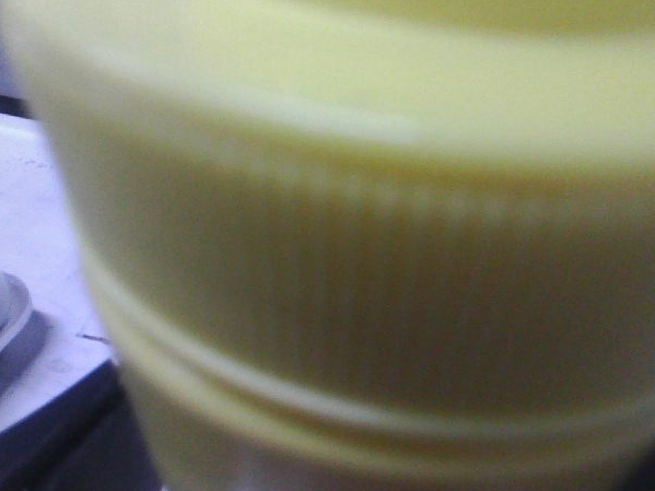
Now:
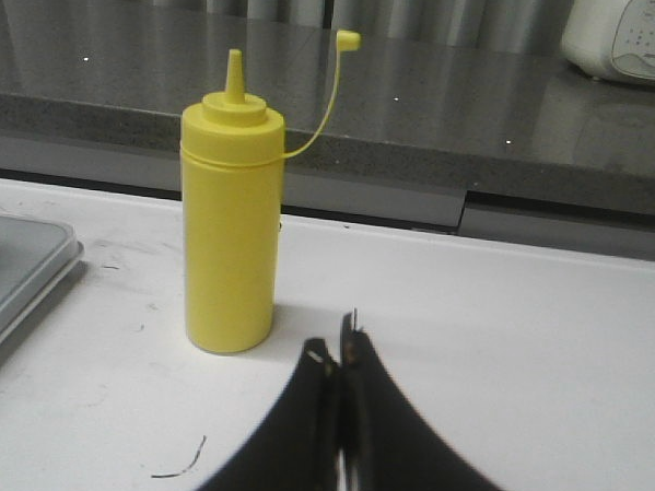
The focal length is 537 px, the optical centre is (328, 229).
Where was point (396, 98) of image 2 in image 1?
out of view
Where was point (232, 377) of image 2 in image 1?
out of view
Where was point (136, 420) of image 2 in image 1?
out of view
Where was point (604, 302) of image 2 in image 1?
out of view
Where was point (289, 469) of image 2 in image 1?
on the gripper
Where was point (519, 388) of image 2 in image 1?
out of view
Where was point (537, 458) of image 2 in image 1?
out of view
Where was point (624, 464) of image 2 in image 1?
out of view
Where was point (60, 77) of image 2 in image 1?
out of view
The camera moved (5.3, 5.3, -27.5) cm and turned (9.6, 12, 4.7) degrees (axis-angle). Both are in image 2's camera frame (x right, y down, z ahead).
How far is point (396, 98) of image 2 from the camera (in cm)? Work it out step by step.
Same point in image 1: out of view, so can't triangulate
Depth by eye ≈ 66.2 cm
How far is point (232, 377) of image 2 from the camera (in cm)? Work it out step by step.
Same point in image 1: out of view, so can't triangulate
Depth by eye ≈ 35.8 cm
